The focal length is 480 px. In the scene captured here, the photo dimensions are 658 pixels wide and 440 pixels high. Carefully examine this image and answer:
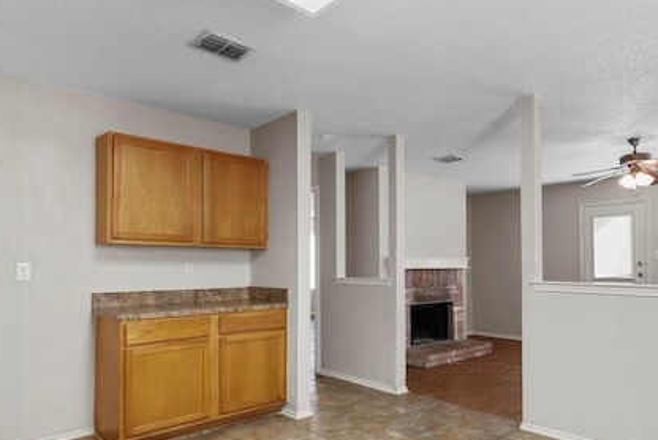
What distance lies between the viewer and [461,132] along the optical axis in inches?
175

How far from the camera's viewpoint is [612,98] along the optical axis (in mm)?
3426

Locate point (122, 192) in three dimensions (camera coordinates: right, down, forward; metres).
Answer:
(-1.41, -0.18, 3.51)

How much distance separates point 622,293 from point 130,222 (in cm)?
337

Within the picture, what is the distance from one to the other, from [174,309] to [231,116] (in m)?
1.66

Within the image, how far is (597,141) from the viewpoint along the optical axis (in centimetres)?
460

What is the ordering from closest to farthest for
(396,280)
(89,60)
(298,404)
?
(89,60) → (298,404) → (396,280)

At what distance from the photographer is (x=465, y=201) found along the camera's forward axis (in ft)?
25.2

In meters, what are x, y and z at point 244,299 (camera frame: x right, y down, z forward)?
(-0.72, 0.71, 4.25)

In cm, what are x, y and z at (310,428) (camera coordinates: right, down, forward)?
(-12, 155, 345)

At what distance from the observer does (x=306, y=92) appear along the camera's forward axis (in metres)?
3.54

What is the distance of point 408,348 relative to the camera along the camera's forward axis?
6.02m

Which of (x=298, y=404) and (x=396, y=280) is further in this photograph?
(x=396, y=280)

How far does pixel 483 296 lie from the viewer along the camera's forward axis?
25.9 ft

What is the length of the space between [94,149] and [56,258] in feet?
2.69

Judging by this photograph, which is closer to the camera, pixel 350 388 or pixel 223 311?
pixel 223 311

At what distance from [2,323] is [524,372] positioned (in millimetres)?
3556

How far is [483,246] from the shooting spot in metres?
8.01

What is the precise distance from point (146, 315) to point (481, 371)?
3.76 metres

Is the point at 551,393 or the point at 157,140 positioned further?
the point at 157,140

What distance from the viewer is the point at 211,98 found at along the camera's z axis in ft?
12.3

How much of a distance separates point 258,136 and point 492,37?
2.40 meters

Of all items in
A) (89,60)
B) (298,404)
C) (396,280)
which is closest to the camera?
(89,60)
